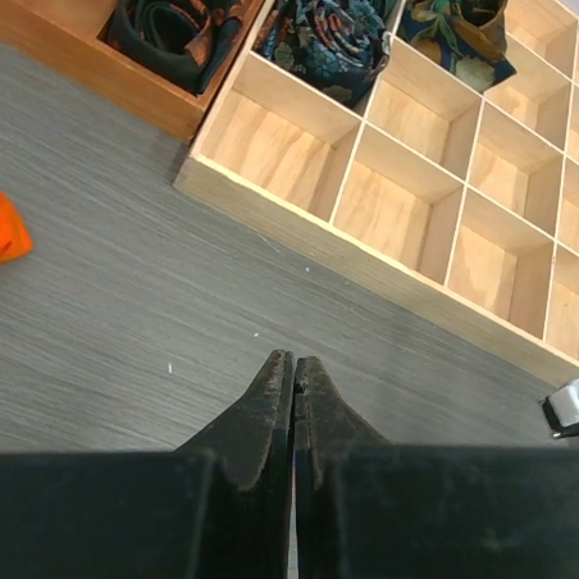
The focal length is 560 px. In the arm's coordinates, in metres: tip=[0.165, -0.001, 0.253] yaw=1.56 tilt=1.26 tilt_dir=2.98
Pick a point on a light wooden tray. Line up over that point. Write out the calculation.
Light wooden tray: at (457, 194)
Going straight down, the gripper lands at: (134, 449)
Error right in the picture: about 0.247 m
Error up in the picture: about 0.223 m
Picture right, in the arm's axes = (cos(yaw), sin(yaw)) = (cos(1.56), sin(1.56)) = (0.011, 1.000)
Picture up, in the arm's axes = (-sin(yaw), cos(yaw)) = (-1.000, 0.011)
Move = error right * picture right + error up * picture up = 0.247 * (0.011, 1.000) + 0.223 * (-1.000, 0.011) = (-0.220, 0.249) m
Target = tip + move = (0.165, -0.001) + (-0.220, 0.249) = (-0.055, 0.248) m
Length of the move = sqrt((-0.220)^2 + 0.249^2) = 0.332 m
Lined up before moving (within 0.02 m)? 0.332 >= 0.02, so no
